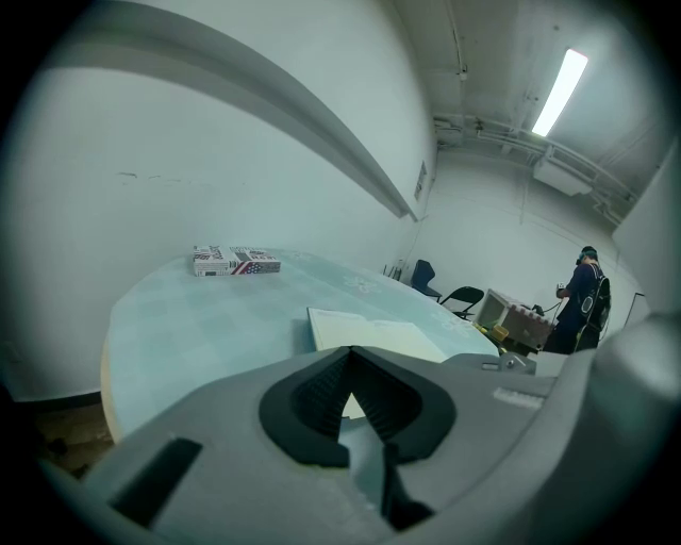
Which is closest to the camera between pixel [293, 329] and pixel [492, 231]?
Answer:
pixel [293, 329]
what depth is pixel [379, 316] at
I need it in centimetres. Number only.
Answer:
42.2
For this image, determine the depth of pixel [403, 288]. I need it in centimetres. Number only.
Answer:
74.8
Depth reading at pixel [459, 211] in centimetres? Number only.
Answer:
239.4
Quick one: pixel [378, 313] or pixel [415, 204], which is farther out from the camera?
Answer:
pixel [415, 204]
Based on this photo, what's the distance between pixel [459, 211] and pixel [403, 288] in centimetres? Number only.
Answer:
265.7
